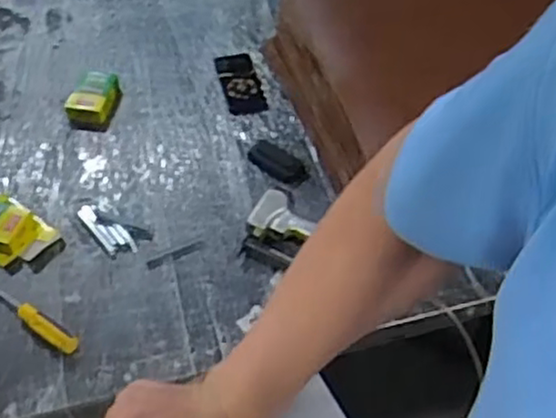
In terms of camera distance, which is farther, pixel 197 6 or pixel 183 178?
pixel 197 6

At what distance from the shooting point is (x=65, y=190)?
123.5 cm

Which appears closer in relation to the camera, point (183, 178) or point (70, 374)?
point (70, 374)

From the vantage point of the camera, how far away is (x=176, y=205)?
1217 mm

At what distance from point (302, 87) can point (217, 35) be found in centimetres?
29.6

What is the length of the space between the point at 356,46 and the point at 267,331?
3.036 ft

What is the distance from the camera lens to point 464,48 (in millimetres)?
1376

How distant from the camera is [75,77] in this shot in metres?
1.395

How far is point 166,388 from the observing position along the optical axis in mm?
546

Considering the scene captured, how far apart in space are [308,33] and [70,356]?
0.698 meters

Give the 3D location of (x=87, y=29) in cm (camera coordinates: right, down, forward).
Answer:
(-41.6, -39.3, 149.6)

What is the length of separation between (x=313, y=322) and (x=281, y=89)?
3.034 feet

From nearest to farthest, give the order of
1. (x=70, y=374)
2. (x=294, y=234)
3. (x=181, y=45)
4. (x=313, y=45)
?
(x=70, y=374)
(x=294, y=234)
(x=313, y=45)
(x=181, y=45)

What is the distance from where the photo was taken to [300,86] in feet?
4.334

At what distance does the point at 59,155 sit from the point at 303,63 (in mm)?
484

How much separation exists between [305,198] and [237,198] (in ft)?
0.382

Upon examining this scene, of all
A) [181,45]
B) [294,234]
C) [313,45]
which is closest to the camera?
[294,234]

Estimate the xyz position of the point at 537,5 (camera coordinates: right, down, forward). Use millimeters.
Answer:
(510, -403, 1434)

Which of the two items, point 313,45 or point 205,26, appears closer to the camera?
point 313,45

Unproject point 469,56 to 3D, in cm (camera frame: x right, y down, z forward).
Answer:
(36.2, -29.1, 137.4)

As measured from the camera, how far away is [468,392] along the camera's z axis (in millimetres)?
1734

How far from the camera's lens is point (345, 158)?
129.7 centimetres

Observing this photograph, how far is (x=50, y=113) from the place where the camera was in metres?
1.339
